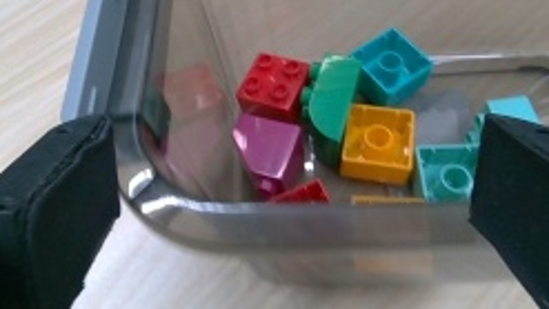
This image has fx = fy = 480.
### Is the breadth of the small orange-yellow block @ column 378, row 156 smaller than 6 centimeters? Reply YES or NO.
YES

### Give me the range from the camera to the small orange-yellow block @ column 378, row 156.
22.8 centimeters

